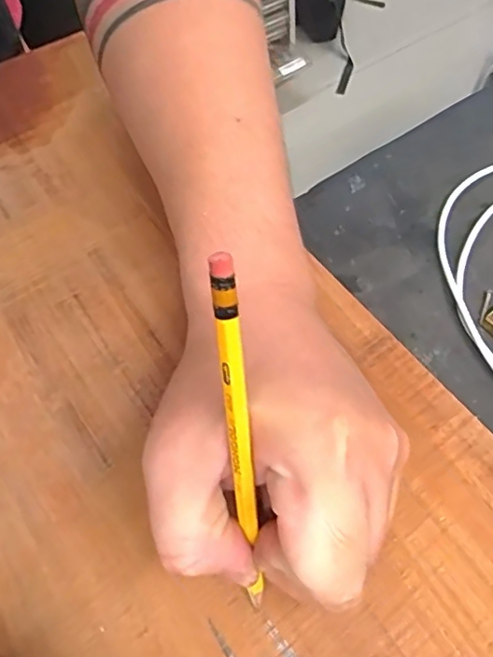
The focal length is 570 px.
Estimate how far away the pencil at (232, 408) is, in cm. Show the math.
Edges: (219, 251), (259, 602)
Physical span across the view ~ 12.1 cm
Apparent span = sqrt((259 - 219)**2 + (602 - 251)**2) = 353 px
Distance = focal length * physical span / apparent span = 570 * 12.1 / 353 = 19.5 cm
